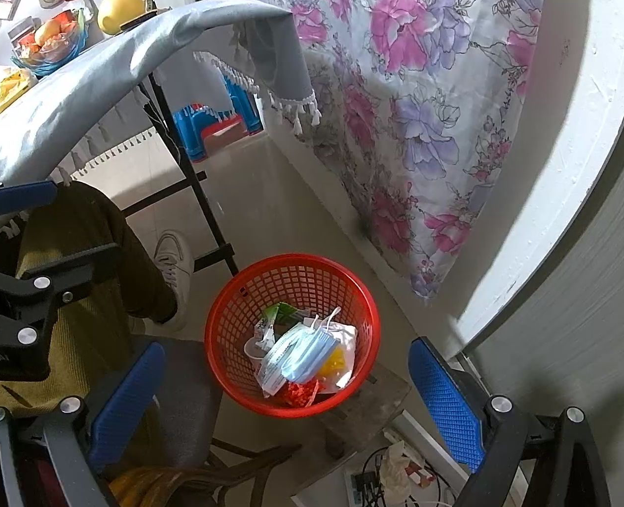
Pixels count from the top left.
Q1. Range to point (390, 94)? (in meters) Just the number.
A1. 0.329

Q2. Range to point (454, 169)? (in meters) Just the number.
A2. 0.276

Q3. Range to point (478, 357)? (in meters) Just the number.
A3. 0.576

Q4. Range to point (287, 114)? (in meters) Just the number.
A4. 0.359

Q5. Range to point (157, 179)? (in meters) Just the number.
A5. 1.176

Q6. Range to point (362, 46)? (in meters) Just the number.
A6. 0.337

